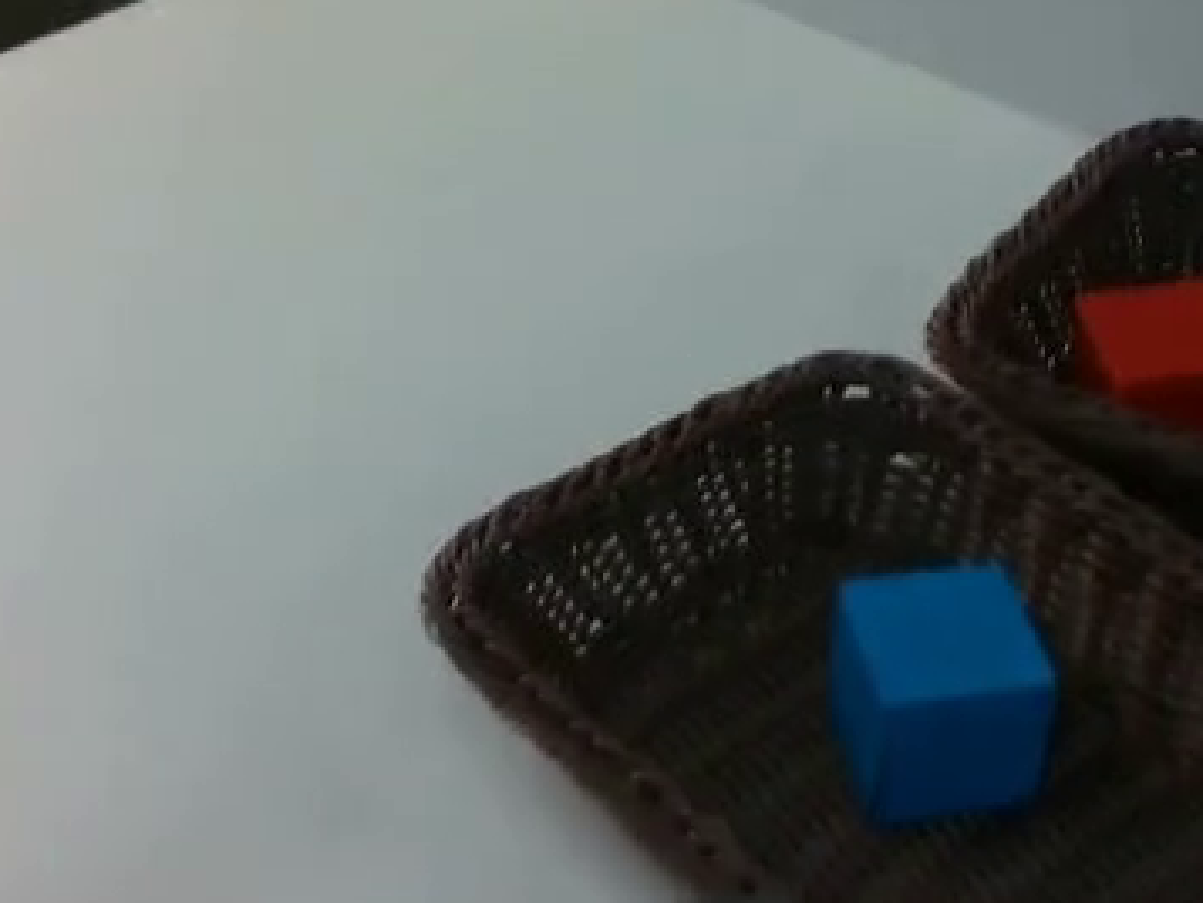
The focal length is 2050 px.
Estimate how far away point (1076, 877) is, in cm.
56.2
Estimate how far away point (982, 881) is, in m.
0.560
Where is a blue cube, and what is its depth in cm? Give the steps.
Pixel: (941, 689)
Opposite edges: (930, 570), (957, 818)
Span in pixels = sqrt((957 - 930)^2 + (818 - 570)^2) = 249 px
True span ≈ 6.9 cm
Distance from the camera = focal length * true span / span in pixels = 2050 * 6.9 / 249 = 56.8 cm
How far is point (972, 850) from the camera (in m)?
0.569
